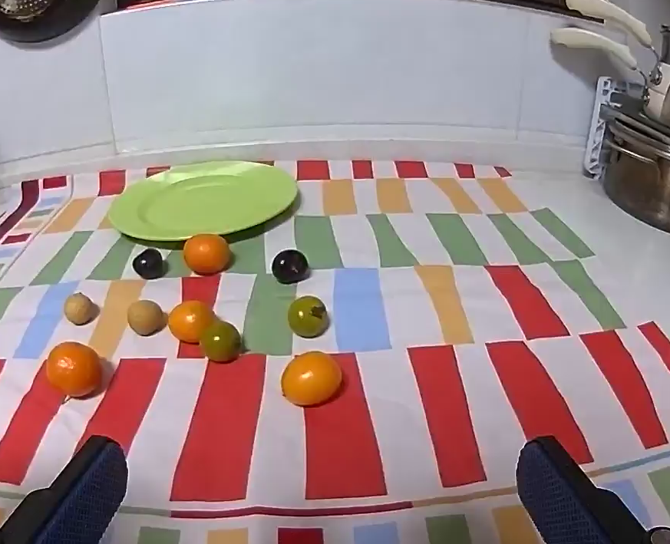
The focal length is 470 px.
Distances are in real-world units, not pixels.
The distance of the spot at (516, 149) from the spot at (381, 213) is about 281 mm.
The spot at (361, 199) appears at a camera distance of 558 mm.
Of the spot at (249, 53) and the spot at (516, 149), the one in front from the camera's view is the spot at (249, 53).
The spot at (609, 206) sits 583 mm from the camera.
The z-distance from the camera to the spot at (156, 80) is 568 mm.
